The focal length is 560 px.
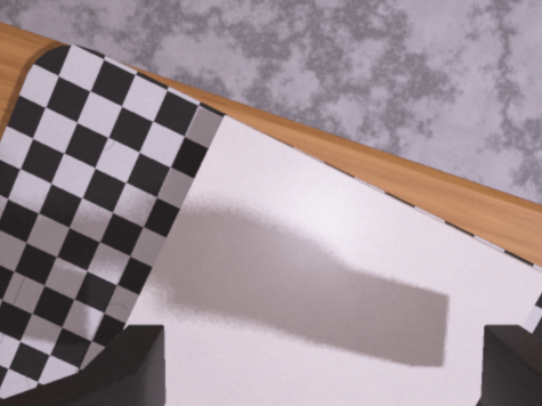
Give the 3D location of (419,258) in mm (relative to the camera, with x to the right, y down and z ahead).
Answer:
(36, 13, 135)

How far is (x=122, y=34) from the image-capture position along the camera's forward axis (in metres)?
0.908

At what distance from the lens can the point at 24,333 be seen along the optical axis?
0.493 ft

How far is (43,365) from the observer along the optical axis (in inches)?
5.96

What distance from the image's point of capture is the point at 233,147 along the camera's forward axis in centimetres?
13.3

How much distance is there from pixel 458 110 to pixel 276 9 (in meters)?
0.335

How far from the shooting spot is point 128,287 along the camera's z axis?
147 millimetres

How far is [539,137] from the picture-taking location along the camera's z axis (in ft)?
2.946

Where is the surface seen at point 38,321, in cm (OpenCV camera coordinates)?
(-6.1, 3.1, 14.9)

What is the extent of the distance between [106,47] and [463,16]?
1.891ft

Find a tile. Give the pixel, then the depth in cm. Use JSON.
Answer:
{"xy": [317, 319], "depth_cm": 13.9}

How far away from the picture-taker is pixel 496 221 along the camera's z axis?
0.465 feet

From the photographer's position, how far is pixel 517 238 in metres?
0.142
